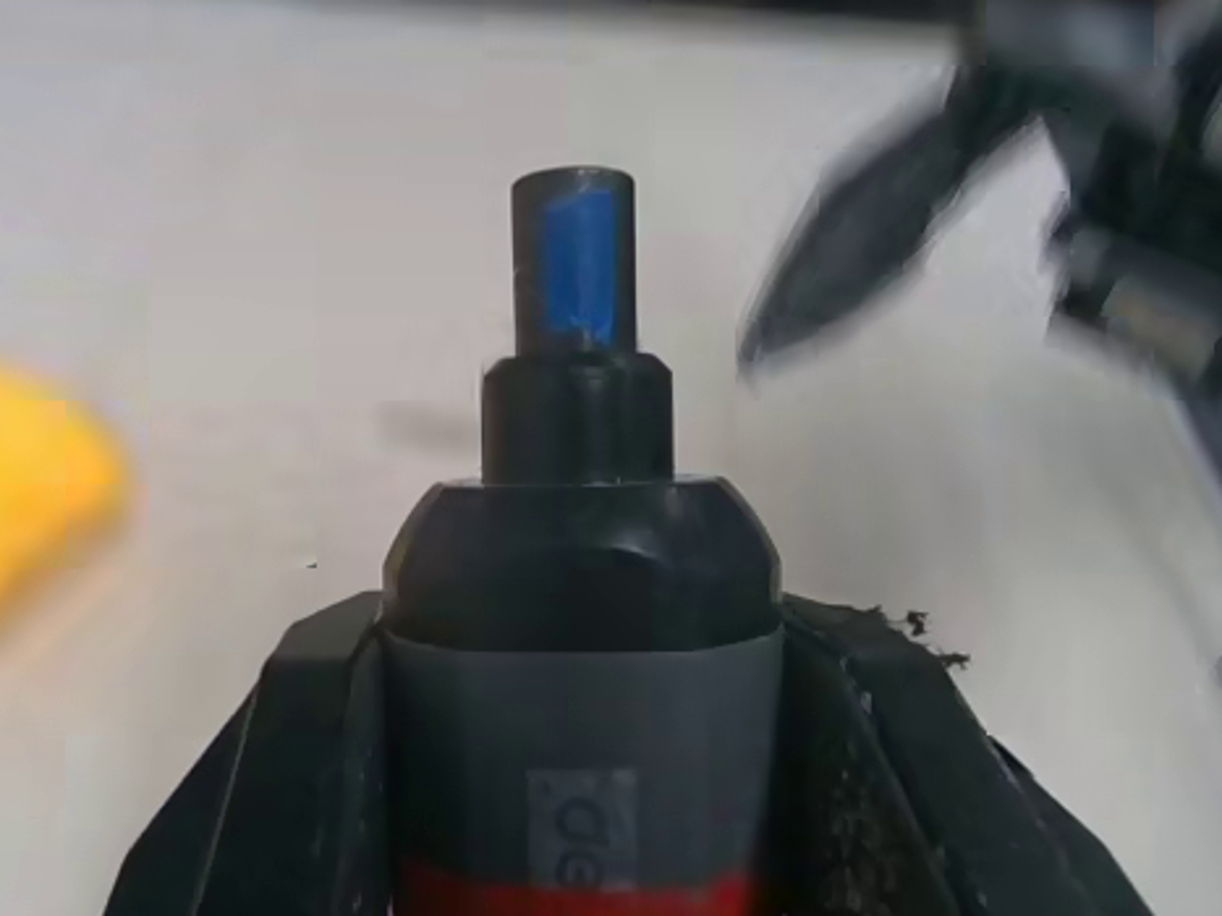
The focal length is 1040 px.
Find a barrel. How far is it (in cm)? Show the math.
Position in the image: (582, 687)
Edges: (383, 662), (781, 662)
Size in the image = 781 - 383 = 398 px
Actual size ≈ 3.1 cm
Depth = focal length · actual size / size in the image = 1040 · 3.1 / 398 = 8.1 cm
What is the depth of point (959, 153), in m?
0.159
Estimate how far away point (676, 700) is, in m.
0.075
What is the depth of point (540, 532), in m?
0.077
